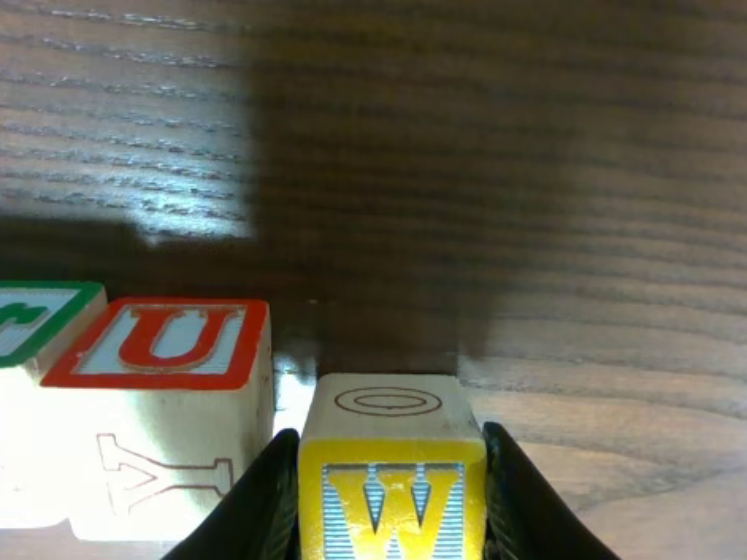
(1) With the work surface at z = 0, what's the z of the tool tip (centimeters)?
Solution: 2.0 centimeters.
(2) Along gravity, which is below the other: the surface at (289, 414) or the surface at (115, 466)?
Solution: The surface at (289, 414).
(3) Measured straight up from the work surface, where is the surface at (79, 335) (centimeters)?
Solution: 1.6 centimeters.
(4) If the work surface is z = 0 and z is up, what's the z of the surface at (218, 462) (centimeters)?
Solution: 3.1 centimeters.
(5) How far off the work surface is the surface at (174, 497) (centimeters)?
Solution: 3.1 centimeters.
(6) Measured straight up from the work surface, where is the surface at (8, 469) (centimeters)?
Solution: 3.1 centimeters.
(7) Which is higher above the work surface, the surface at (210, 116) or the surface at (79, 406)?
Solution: The surface at (79, 406).
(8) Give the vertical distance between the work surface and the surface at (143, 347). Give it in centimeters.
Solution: 2.0 centimeters.
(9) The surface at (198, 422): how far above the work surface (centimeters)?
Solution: 3.1 centimeters.
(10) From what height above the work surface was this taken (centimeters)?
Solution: 9.2 centimeters.
